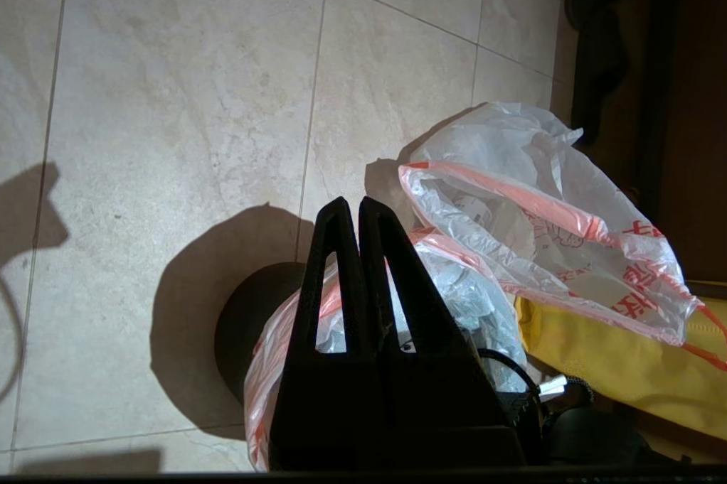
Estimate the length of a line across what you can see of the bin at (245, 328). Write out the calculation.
Real span ≈ 15.8 cm
Opposite edges: (221, 377), (278, 262)
Span in the image = √((278 − 221)² + (377 − 262)²) = 128 px
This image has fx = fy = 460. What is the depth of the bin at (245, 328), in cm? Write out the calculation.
Distance = focal length × real span ÷ span in the image = 460 × 15.8 ÷ 128 = 56.8 cm
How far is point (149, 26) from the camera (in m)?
0.526
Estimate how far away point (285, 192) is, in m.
0.619
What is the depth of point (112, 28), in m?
0.508
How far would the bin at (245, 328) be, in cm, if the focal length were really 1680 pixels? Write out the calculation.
Distance = focal length × real span ÷ span in the image = 1680 × 15.8 ÷ 128 = 207.4 cm
